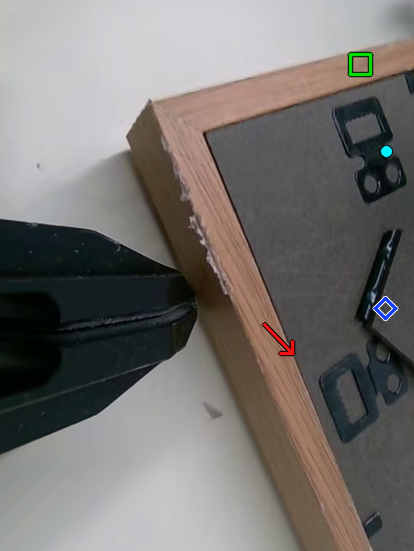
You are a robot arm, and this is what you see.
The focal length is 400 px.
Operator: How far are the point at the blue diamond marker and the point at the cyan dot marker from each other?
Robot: 1.8 in.
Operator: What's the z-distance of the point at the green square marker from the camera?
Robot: 4.4 in.
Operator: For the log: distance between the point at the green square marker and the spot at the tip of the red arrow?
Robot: 3.3 in.
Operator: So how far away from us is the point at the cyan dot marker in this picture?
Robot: 4.5 in.
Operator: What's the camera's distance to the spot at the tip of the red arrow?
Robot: 3.6 in.
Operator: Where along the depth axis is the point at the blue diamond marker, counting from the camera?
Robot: 4.1 in.
